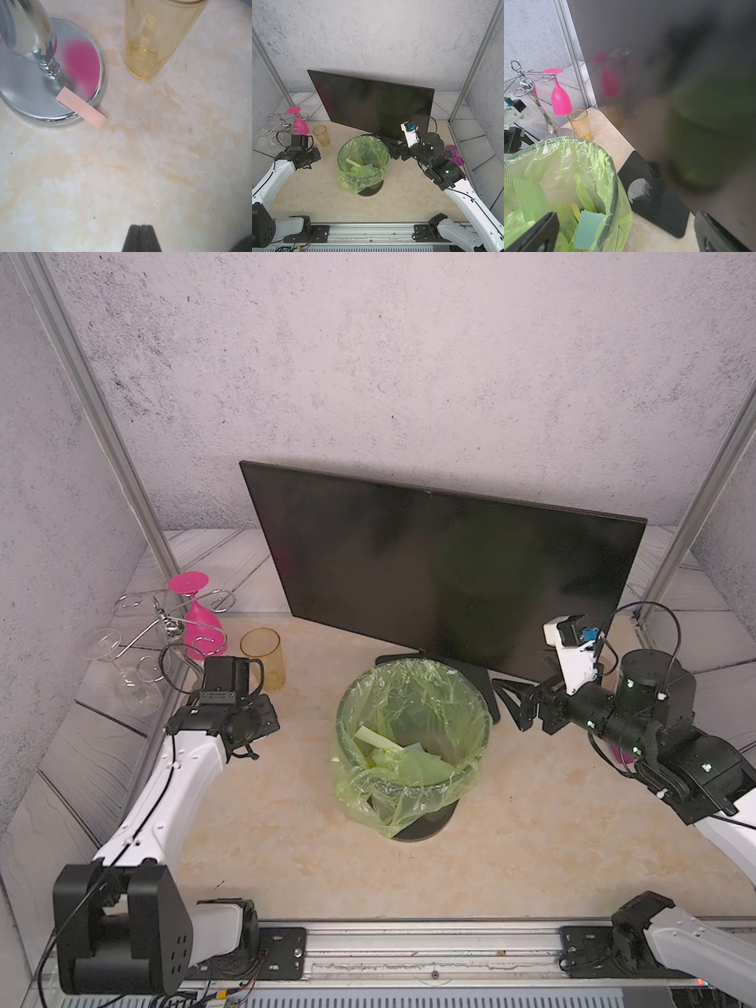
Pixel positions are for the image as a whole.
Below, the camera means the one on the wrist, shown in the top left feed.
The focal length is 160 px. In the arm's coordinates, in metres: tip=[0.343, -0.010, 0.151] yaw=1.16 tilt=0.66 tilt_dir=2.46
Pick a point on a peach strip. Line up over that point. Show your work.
Peach strip: pixel (81, 107)
Spot straight below the gripper: (115, 190)
Error right in the image ~ -0.049 m
Error up in the image ~ 0.106 m
Image right, in the arm's axes = (cos(yaw), sin(yaw)) = (cos(1.16), sin(1.16)) = (0.399, 0.917)
Image up, in the arm's axes = (-sin(yaw), cos(yaw)) = (-0.917, 0.399)
Move = error right * image right + error up * image up = -0.049 * (0.399, 0.917) + 0.106 * (-0.917, 0.399) = (-0.117, -0.003) m
New position = tip + move = (0.343, -0.010) + (-0.117, -0.003) = (0.226, -0.013) m
Length of the move = sqrt((-0.117)**2 + (-0.003)**2) = 0.117 m
Lined up to begin with (within 0.02 m)? 0.117 >= 0.02, so no
